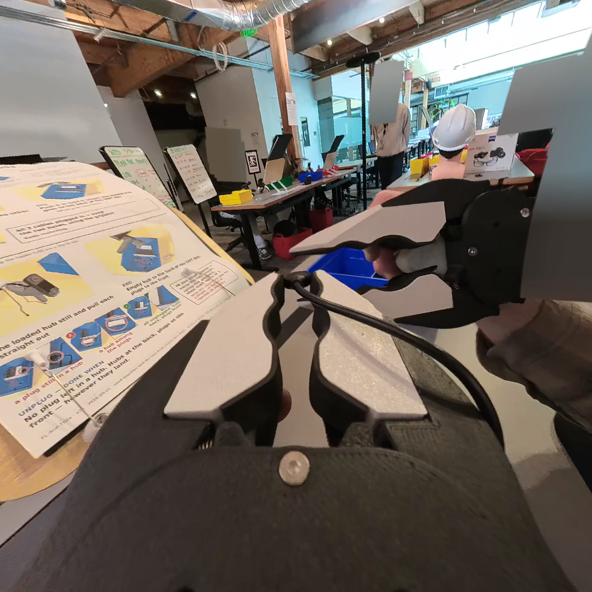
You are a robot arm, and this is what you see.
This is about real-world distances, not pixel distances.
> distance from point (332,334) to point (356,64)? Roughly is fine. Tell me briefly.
It comes to 4.1 m.
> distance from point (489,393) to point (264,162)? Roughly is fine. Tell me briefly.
It comes to 4.1 m.
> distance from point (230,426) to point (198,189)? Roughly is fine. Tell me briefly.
It comes to 1.8 m.
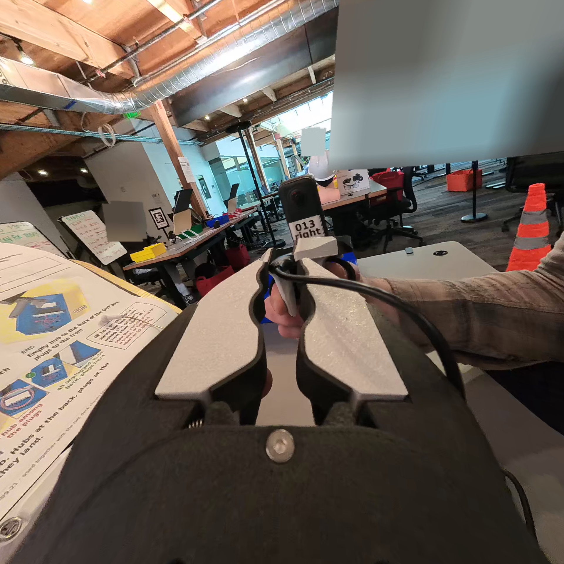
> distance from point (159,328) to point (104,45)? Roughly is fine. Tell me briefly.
It comes to 4.9 m.
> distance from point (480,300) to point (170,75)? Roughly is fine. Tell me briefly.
It comes to 4.6 m.
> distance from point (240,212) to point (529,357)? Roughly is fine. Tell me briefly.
It comes to 4.1 m.
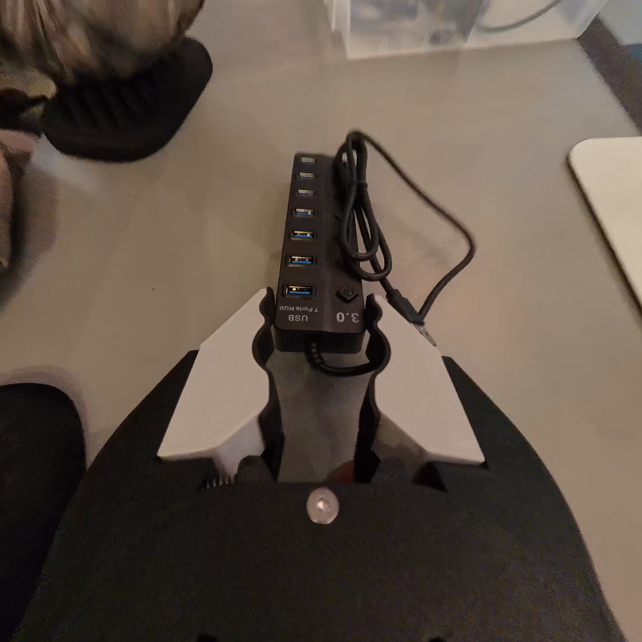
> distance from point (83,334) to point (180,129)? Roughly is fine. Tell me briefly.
It comes to 0.2 m.
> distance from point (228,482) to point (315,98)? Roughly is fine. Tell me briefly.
It comes to 0.3 m.
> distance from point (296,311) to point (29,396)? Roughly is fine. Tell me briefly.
It comes to 0.2 m.
